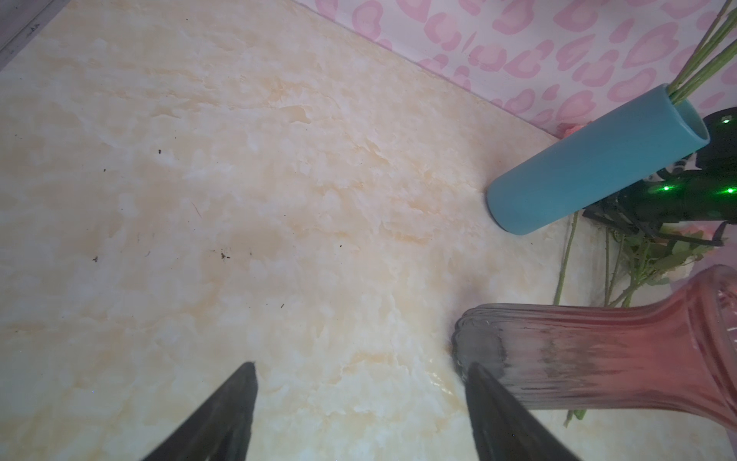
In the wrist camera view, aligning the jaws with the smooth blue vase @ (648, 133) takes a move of 298 mm to the right and 53 mm up.
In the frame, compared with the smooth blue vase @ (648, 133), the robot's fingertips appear lower.
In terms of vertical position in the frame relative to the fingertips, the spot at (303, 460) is further down.
